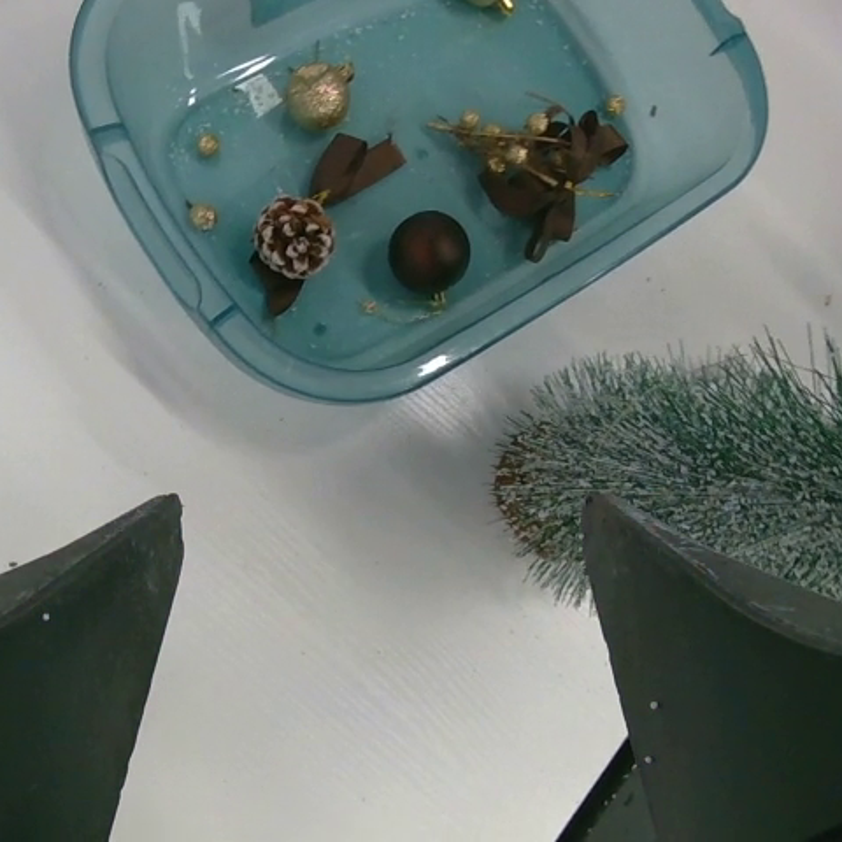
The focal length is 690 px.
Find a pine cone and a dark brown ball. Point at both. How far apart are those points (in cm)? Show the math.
Pine cone: at (295, 235), depth ≈ 37.2 cm
Dark brown ball: at (430, 253), depth ≈ 38.2 cm
Offset in the image plane ≈ 7.4 cm
Depth offset = 38.2 - 37.2 = 1.0 cm
Distance = √(offset in the image plane² + depth offset²) = √(7.4² + 1.0²) = 7.5 cm
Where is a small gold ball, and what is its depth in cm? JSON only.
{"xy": [204, 218], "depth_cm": 38.8}
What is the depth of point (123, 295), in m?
0.379
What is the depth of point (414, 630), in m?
0.393
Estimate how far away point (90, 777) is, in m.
0.103
